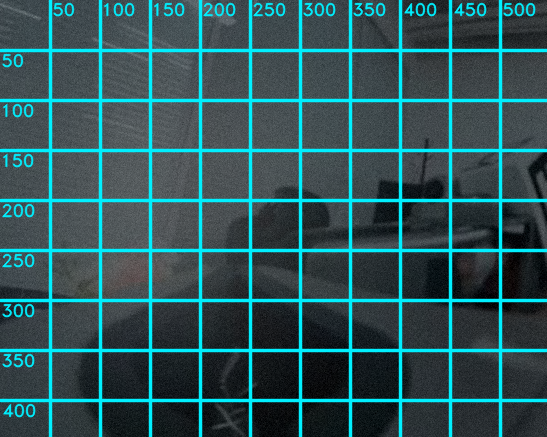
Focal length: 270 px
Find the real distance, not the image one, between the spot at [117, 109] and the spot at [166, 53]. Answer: 0.240 m
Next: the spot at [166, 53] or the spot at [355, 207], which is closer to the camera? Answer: The spot at [166, 53]
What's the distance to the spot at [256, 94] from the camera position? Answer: 0.990 m
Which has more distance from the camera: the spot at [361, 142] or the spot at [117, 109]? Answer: The spot at [361, 142]
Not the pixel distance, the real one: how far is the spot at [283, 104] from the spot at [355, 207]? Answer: 0.991 m
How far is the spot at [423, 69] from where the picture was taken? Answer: 2.234 m
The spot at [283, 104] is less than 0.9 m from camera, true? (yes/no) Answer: No
